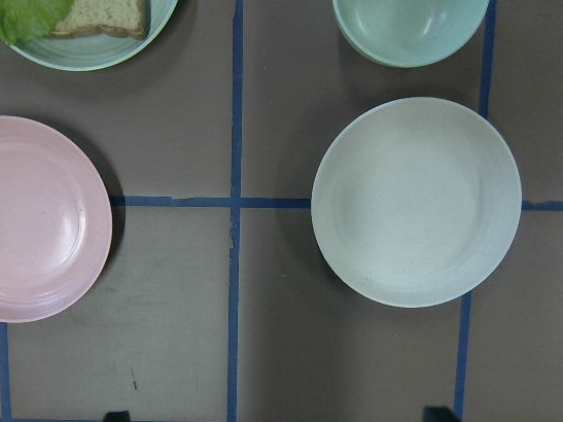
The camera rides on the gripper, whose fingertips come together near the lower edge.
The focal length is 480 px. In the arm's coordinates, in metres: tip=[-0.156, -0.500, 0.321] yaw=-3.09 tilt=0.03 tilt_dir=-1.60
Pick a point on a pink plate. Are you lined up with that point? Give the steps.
Pink plate: pixel (10, 216)
Going straight down, the gripper lands at: (250, 277)
Error right in the picture ≈ -0.243 m
Error up in the picture ≈ 0.069 m
Picture right, in the arm's axes = (cos(yaw), sin(yaw)) = (cos(-3.09), sin(-3.09)) = (-0.999, -0.052)
Picture up, in the arm's axes = (-sin(yaw), cos(yaw)) = (0.052, -0.999)
Move = error right * picture right + error up * picture up = -0.243 * (-0.999, -0.052) + 0.069 * (0.052, -0.999) = (0.246, -0.056) m
Goal = tip + move = (-0.156, -0.500) + (0.246, -0.056) = (0.090, -0.556) m
Distance to move = sqrt(0.246^2 + (-0.056)^2) = 0.252 m
Lined up (within 0.02 m)? 0.252 >= 0.02, so no
